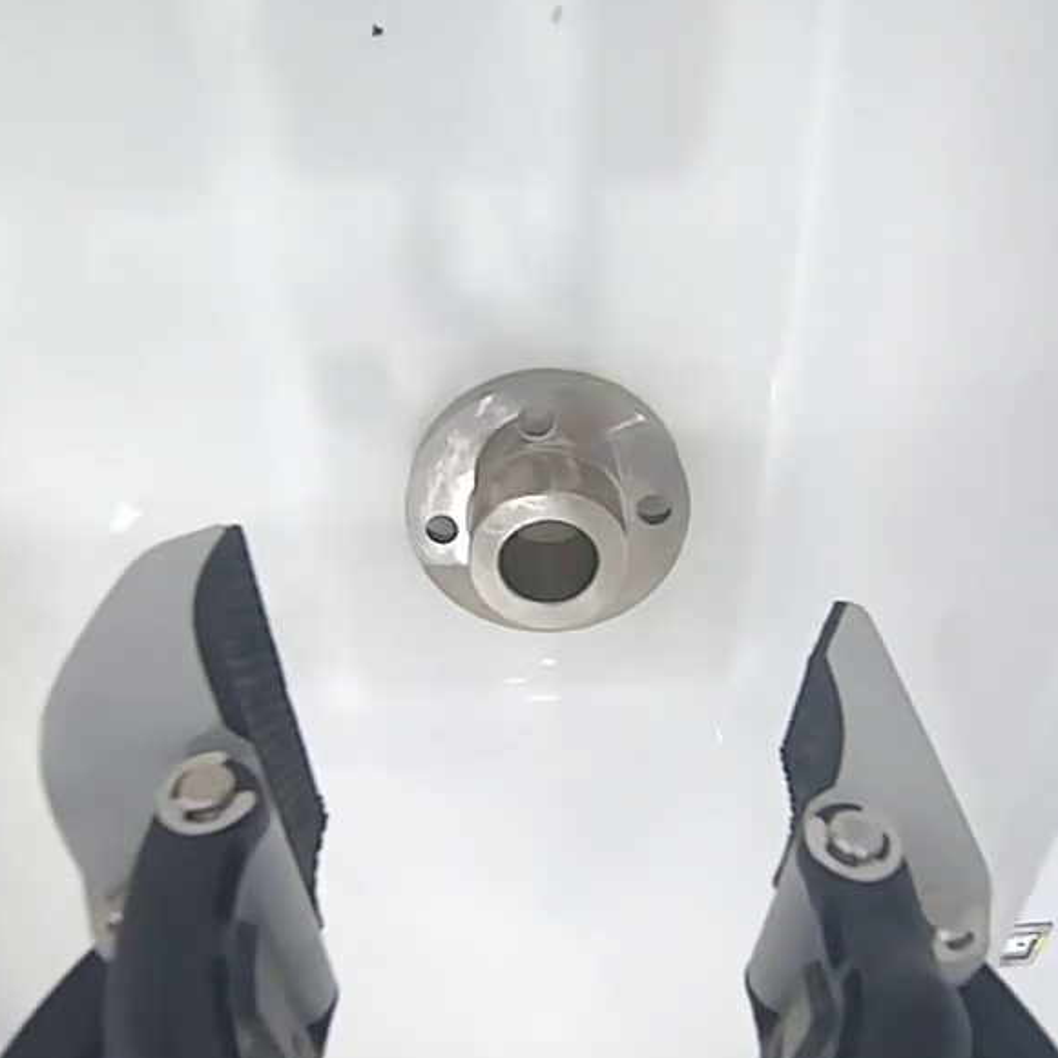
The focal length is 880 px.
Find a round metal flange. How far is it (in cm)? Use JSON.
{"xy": [549, 500], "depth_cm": 15.4}
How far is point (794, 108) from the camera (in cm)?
13.8
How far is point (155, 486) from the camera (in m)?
0.177
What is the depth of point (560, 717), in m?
0.217
